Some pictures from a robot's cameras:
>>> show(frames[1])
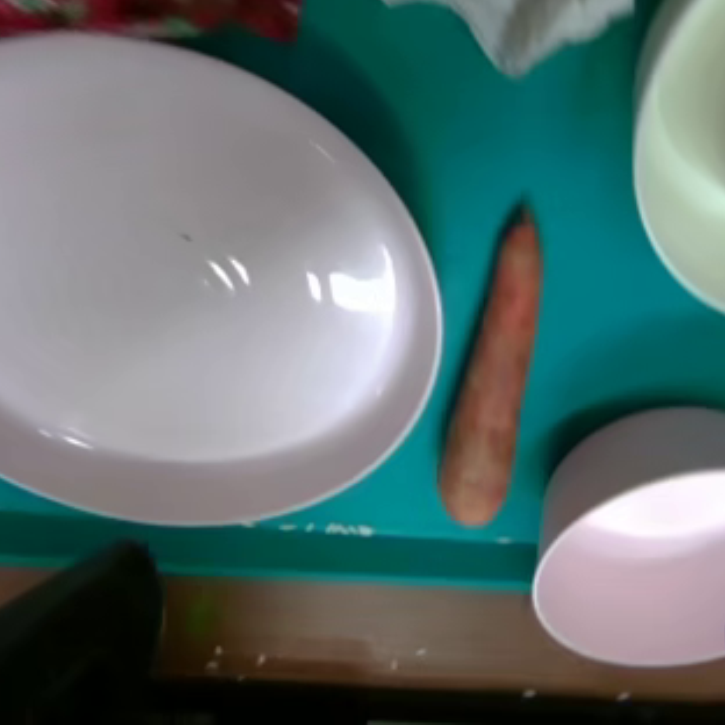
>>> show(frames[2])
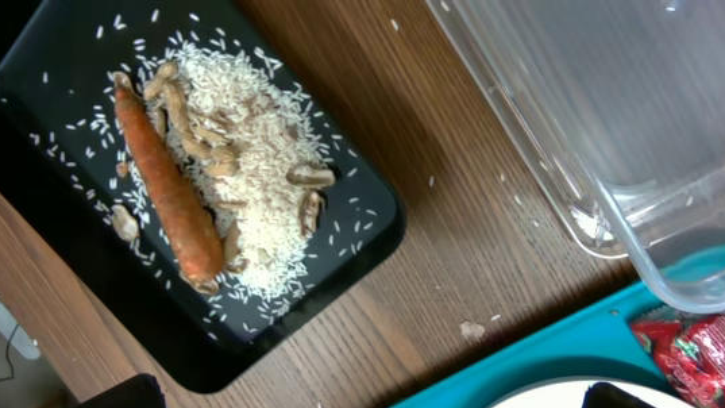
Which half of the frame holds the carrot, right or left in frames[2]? Left.
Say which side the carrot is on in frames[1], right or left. Right.
